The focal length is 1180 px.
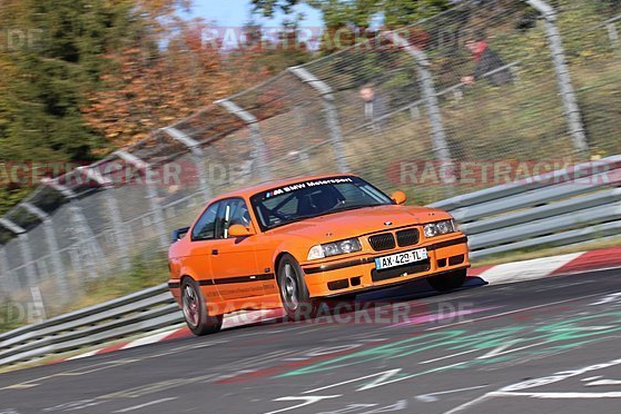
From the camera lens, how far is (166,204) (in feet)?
60.6

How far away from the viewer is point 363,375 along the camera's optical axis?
23.4 feet

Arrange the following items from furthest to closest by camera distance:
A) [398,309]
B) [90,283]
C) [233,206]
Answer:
[90,283] > [233,206] > [398,309]

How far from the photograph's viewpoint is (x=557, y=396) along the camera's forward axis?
217 inches

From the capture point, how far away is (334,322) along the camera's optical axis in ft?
34.6

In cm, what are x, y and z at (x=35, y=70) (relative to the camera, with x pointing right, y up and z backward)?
(-1014, 502, -4369)

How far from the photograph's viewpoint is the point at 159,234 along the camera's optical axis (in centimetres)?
1860

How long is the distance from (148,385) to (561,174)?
5.57m

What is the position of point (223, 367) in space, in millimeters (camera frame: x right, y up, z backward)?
(-668, -1230, -9064)

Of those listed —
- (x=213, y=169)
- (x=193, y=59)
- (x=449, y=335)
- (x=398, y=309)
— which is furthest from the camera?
(x=193, y=59)

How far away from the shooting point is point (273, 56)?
41341mm

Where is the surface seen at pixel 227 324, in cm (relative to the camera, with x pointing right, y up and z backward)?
(-106, -151, -1521)

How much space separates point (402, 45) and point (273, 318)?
3.52 m

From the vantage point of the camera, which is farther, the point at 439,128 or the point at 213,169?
the point at 213,169

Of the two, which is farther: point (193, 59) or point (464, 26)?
point (193, 59)

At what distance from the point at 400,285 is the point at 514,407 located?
215 inches

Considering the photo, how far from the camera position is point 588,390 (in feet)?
18.0

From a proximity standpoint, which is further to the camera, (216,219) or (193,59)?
(193,59)

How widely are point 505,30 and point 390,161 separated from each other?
268 centimetres

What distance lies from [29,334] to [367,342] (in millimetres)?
11454

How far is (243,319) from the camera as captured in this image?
1506 cm

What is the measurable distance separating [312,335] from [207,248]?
3152 mm

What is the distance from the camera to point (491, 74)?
43.9ft
